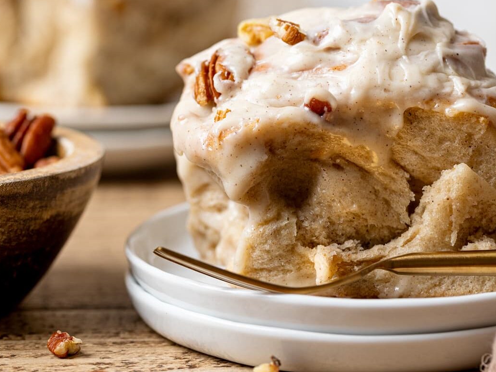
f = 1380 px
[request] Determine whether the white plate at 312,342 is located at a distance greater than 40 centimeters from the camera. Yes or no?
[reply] No
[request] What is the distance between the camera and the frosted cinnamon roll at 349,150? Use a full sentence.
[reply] The estimated depth of the frosted cinnamon roll at 349,150 from the camera is 35.4 centimeters.
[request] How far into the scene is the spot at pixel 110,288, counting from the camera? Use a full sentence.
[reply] The depth of the spot at pixel 110,288 is 42.5 centimeters.
